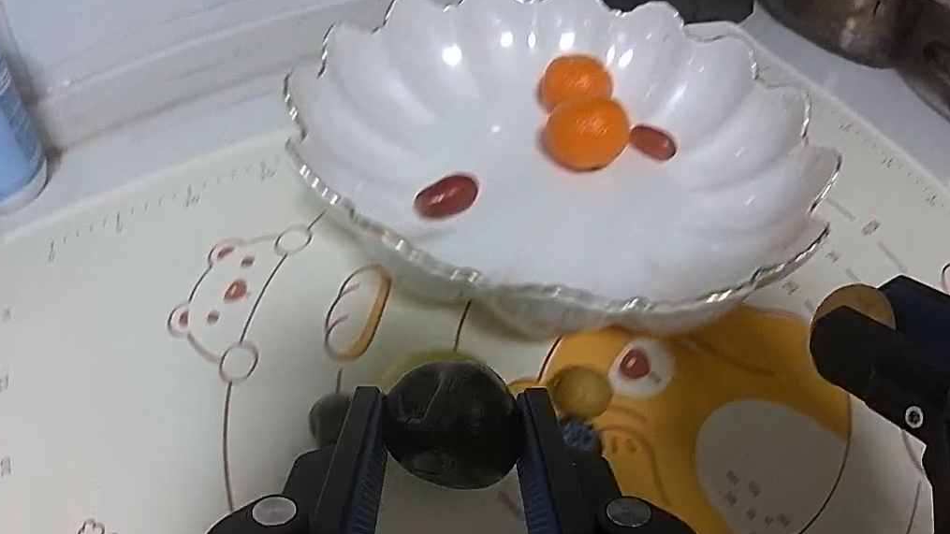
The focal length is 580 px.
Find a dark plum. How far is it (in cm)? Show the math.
Location: (451, 437)
Opposite edges: (384, 424), (522, 424)
Size in pixels = 522 - 384 = 138 px
Actual size ≈ 2.7 cm
Distance from the camera = focal length * actual size / size in pixels = 580 * 2.7 / 138 = 11.3 cm
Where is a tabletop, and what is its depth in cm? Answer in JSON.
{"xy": [102, 371], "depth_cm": 23.9}
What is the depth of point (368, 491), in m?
0.093
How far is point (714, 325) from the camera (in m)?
0.260
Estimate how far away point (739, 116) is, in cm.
31.8
